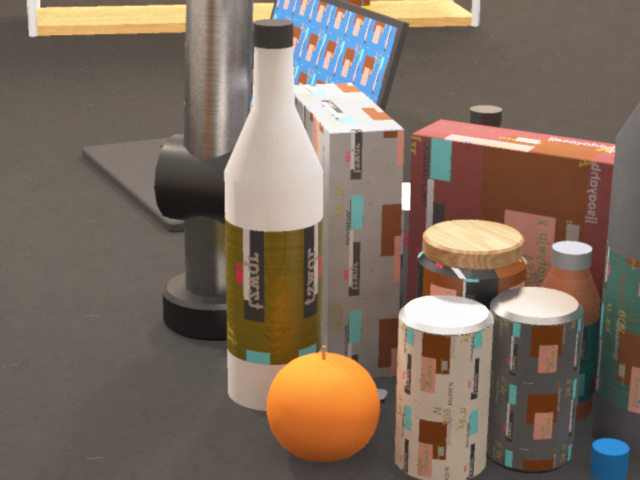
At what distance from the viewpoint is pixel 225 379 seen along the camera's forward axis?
1.13 metres

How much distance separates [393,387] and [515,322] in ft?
0.65

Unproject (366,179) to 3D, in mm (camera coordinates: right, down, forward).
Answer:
(37, -48, 1070)

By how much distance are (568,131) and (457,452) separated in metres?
1.02

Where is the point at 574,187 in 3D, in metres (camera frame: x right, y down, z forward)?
(0.199, -0.041, 1.063)

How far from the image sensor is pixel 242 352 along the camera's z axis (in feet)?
3.49

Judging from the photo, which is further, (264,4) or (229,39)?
(264,4)

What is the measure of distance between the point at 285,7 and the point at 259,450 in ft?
2.94

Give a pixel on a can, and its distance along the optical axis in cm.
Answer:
(533,379), 95.1 cm

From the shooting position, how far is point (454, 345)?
3.027 feet

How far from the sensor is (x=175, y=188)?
1172mm

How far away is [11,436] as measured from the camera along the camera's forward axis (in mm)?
1028

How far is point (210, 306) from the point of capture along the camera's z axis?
3.897ft

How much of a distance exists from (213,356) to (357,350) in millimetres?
133

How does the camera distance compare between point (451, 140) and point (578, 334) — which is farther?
point (451, 140)

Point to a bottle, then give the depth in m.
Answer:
(272, 228), 1.021 m

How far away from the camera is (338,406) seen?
95.4 cm

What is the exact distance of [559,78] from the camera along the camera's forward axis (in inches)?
87.27

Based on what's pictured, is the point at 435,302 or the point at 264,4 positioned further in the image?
the point at 264,4
